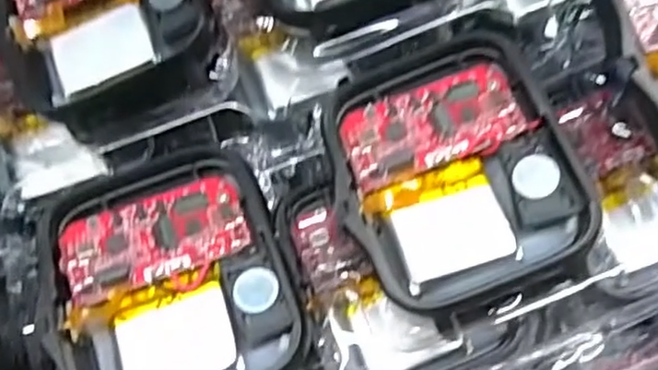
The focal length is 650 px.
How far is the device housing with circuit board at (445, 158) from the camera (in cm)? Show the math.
Opposite edges: (400, 61), (501, 299)
Actual span ≈ 4.3 cm
Span in the image = sqrt((501 - 400)^2 + (299 - 61)^2) = 259 px
Distance = focal length * actual span / span in the image = 650 * 4.3 / 259 = 10.8 cm
